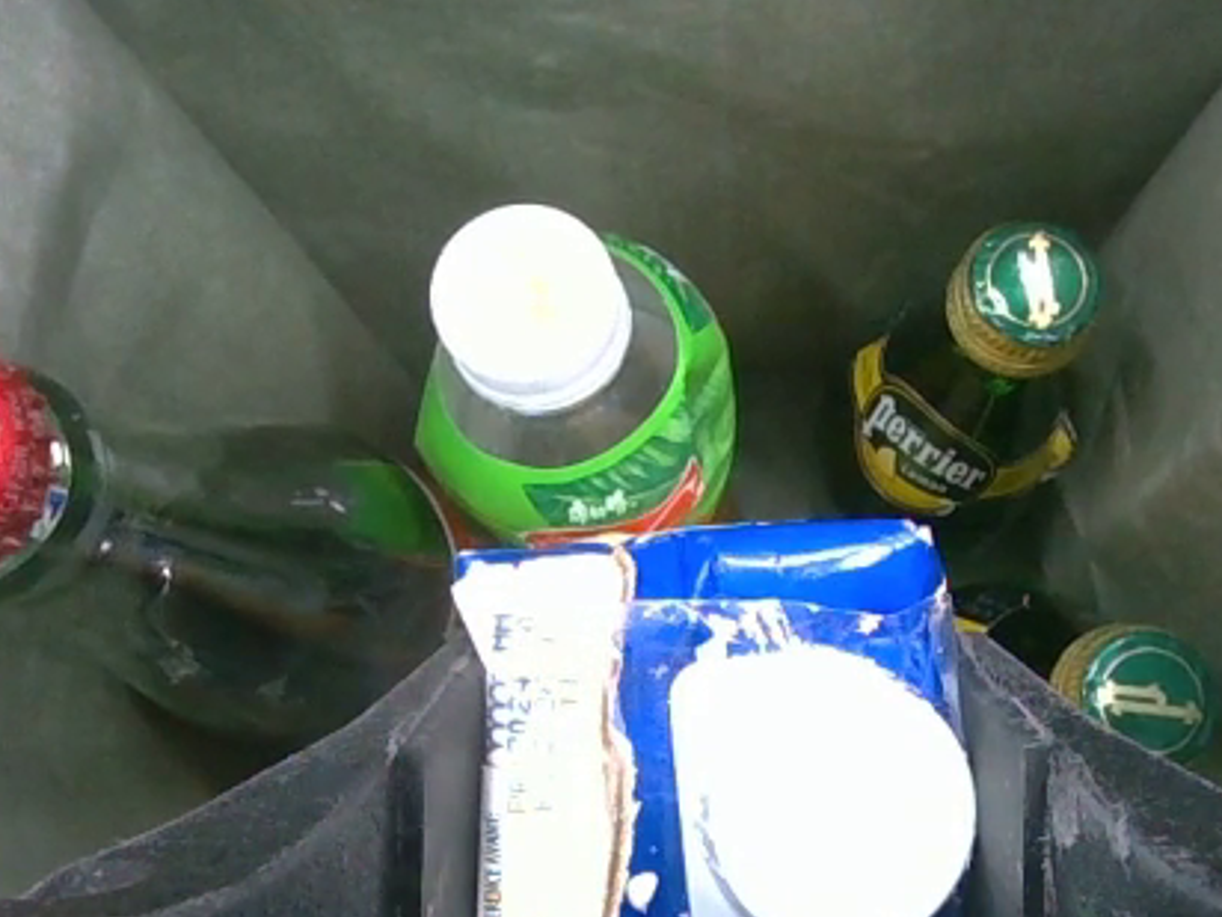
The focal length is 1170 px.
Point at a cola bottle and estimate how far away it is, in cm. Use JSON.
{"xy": [256, 574], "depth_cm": 18.5}
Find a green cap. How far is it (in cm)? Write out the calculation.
Position in the image: (1140, 684)
Opposite edges: (1073, 644), (1211, 720)
Span in pixels = √((1211 - 1073)² + (720 - 644)²) = 158 px
True span ≈ 2.7 cm
Distance from the camera = focal length × true span / span in pixels = 1170 × 2.7 / 158 = 20.0 cm
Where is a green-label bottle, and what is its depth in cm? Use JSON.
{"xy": [579, 393], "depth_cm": 19.3}
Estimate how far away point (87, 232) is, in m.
0.179
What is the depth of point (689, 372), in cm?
22.2
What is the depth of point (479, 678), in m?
0.128
